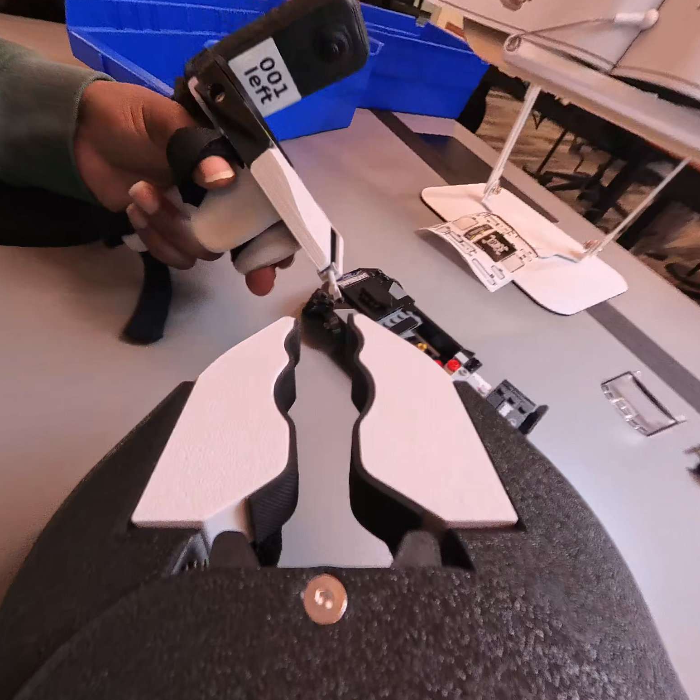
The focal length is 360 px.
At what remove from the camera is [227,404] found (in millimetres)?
86

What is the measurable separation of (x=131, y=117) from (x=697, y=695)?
410mm

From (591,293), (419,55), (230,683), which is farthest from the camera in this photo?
(419,55)

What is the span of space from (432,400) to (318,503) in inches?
4.82

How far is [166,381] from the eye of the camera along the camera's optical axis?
203mm

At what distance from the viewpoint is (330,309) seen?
243mm

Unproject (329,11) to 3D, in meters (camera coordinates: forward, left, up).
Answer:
(0.195, 0.012, 0.183)

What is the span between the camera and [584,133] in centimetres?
154.2

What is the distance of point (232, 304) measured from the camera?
0.255 m

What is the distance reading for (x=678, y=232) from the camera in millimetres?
2032

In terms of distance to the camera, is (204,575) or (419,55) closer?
(204,575)

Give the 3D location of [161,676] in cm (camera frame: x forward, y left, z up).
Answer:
(4.2, 2.2, -3.8)

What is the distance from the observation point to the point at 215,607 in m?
0.048

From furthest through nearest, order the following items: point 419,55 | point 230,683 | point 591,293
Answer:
point 419,55, point 591,293, point 230,683

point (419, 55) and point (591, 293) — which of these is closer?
point (591, 293)

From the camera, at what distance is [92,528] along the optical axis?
0.059 metres

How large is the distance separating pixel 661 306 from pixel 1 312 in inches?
23.89

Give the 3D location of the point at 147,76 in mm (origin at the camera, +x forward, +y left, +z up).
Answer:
(337, 198, 266)

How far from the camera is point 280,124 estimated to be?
0.418m

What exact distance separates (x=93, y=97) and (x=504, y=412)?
1.004 feet

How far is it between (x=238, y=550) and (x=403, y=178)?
19.40 inches

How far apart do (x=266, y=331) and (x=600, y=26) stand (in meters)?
0.366
